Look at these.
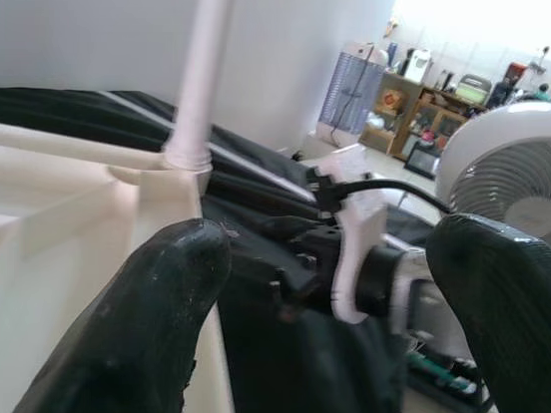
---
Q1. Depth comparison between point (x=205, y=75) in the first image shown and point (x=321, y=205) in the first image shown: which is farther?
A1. point (x=205, y=75) in the first image shown

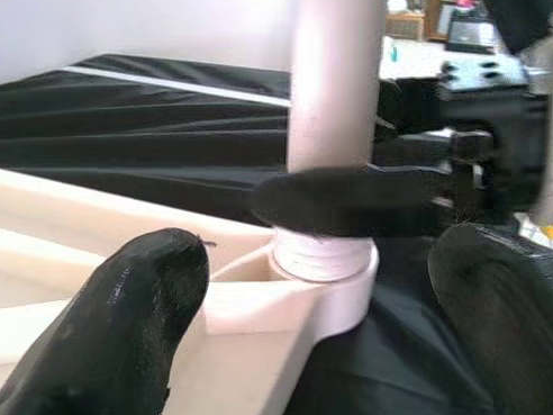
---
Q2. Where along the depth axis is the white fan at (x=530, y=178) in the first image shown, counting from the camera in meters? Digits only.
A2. 0.530

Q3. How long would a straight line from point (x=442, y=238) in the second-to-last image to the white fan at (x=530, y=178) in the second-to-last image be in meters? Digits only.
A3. 0.537

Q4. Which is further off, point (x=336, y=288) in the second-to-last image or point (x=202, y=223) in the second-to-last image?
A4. point (x=336, y=288) in the second-to-last image

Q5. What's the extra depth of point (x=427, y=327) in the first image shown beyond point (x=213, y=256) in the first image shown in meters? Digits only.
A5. 0.196

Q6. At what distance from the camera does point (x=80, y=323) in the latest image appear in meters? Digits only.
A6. 0.063

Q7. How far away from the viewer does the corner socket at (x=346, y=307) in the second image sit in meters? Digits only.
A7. 0.257

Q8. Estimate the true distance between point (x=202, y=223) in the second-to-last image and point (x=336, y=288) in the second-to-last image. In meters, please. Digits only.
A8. 0.226

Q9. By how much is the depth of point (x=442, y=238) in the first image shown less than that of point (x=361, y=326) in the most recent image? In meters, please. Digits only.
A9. 0.182

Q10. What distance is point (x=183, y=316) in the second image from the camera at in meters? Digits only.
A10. 0.088

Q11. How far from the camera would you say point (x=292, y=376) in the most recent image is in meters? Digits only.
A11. 0.229

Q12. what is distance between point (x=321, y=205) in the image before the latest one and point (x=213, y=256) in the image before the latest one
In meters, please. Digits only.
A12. 0.201

